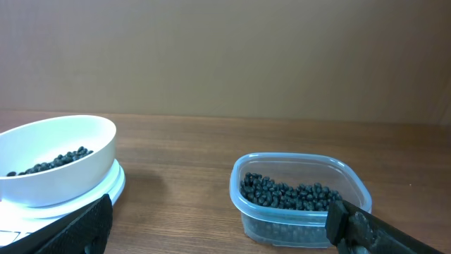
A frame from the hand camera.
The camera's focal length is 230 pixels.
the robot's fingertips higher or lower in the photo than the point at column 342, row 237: higher
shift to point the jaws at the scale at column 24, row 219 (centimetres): 25 to the left / 15 down
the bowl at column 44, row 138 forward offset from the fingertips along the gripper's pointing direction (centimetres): 25
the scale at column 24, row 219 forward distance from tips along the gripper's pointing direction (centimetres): 14
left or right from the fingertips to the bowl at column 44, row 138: left
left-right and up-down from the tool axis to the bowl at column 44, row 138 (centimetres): 29 to the left / 10 down
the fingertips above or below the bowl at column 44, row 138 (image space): below
